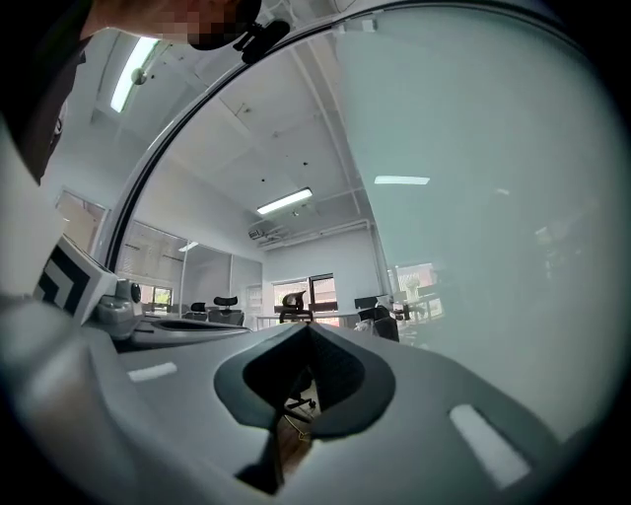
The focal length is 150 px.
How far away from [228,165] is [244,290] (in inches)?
127.45

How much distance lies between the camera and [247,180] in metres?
3.175

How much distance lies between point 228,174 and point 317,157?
201.8 centimetres

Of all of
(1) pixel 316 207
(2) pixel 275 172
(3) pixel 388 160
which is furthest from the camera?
(1) pixel 316 207

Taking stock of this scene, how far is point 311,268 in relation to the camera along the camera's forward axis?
441.1 cm

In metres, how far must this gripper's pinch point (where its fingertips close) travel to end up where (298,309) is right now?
1.437

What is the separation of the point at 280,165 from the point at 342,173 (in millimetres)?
1367

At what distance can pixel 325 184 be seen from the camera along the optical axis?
11.305 feet

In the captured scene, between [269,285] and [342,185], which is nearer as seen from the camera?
[342,185]

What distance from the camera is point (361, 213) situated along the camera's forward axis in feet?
12.961

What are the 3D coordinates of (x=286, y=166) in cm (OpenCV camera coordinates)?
(-53.5, -176.5, 287.4)

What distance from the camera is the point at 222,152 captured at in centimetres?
234.8

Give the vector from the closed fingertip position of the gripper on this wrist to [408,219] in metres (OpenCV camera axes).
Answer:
(0.344, -0.161, 0.357)

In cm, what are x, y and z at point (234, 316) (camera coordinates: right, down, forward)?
(-108.4, 91.8, 185.4)

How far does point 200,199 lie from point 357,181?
3.866 m

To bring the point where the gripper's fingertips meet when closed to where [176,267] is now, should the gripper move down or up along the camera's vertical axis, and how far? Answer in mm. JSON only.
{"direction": "down", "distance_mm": 312}

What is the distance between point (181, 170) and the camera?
102.75 inches

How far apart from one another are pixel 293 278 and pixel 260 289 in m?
1.131

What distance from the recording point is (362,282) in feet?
12.109

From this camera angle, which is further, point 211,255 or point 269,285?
point 269,285

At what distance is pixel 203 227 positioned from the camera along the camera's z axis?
3.187 metres

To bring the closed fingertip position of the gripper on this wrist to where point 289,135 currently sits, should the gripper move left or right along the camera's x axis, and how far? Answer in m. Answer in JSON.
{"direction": "left", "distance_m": 0.384}

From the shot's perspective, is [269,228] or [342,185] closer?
[342,185]

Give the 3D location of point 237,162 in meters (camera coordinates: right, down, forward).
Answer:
(-1.551, -1.829, 2.656)

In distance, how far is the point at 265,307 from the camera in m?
4.470

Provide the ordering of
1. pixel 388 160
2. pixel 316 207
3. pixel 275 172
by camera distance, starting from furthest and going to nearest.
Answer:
pixel 316 207
pixel 275 172
pixel 388 160

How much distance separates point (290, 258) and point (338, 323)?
7.937ft
